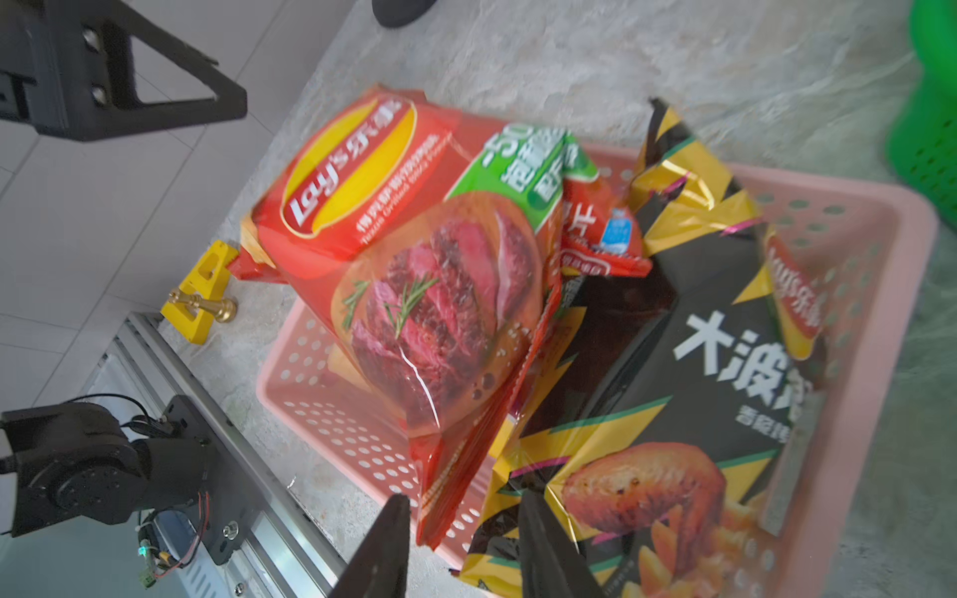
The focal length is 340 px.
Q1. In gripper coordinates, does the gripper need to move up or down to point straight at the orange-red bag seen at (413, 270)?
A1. Up.

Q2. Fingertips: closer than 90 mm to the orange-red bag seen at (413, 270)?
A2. Yes.

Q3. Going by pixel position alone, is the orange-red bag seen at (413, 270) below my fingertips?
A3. No.

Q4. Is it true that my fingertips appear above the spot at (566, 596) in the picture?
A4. Yes.

